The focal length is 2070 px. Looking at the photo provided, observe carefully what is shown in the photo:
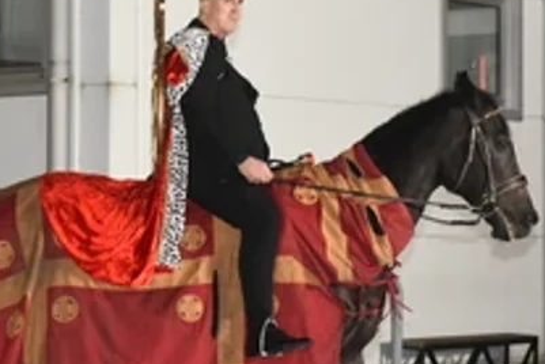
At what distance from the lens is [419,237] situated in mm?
17195

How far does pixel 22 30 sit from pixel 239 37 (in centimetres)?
163

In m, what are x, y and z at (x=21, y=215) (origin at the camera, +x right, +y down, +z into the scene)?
(-1.20, 0.16, 9.88)

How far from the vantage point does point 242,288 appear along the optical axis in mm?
9464

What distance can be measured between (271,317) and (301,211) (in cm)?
55

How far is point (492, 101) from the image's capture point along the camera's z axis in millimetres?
10034

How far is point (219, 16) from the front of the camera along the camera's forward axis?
384 inches

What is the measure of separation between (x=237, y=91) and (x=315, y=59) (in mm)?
6675

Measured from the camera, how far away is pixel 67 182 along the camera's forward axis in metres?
9.88

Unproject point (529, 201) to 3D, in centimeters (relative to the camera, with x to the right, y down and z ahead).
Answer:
(126, 10, 1014)

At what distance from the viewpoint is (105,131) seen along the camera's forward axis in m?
14.6

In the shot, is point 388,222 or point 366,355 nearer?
point 388,222

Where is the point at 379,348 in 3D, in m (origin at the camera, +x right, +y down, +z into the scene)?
(0.87, 1.34, 16.70)

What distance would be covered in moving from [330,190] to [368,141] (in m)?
0.40

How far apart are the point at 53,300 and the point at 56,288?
0.06m

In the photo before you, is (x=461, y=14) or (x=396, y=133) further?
(x=461, y=14)

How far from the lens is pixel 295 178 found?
968cm

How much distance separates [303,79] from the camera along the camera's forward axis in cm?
1617

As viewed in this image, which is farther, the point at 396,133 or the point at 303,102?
the point at 303,102

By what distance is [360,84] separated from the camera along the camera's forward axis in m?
16.7

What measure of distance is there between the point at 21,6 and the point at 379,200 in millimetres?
6386
